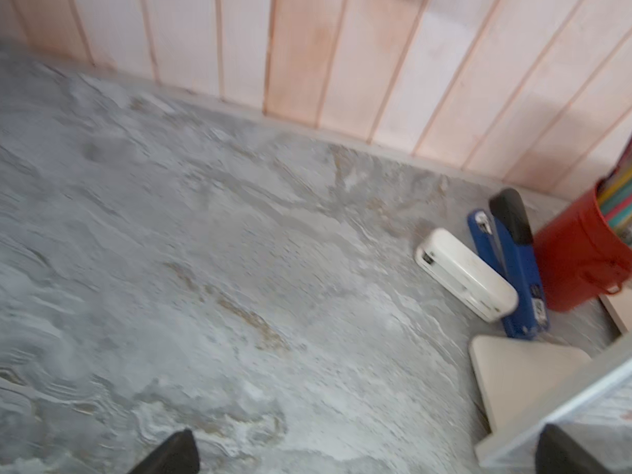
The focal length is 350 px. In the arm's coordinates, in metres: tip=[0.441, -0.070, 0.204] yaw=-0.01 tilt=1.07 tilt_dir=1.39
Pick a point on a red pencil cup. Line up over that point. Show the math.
Red pencil cup: at (585, 261)
Going straight down, the gripper lands at: (286, 469)
Error right in the image ≈ 0.253 m
Error up in the image ≈ 0.159 m
Image right, in the arm's axes = (cos(yaw), sin(yaw)) = (cos(-0.01), sin(-0.01)) = (1.000, -0.010)
Image up, in the arm's axes = (-sin(yaw), cos(yaw)) = (0.010, 1.000)
Move = error right × image right + error up × image up = 0.253 × (1.000, -0.010) + 0.159 × (0.010, 1.000) = (0.255, 0.156) m
Goal = tip + move = (0.441, -0.070) + (0.255, 0.156) = (0.696, 0.086) m
Length of the move = √(0.255² + 0.156²) = 0.299 m
Lined up already (within 0.02 m)? 0.299 ≥ 0.02, so no
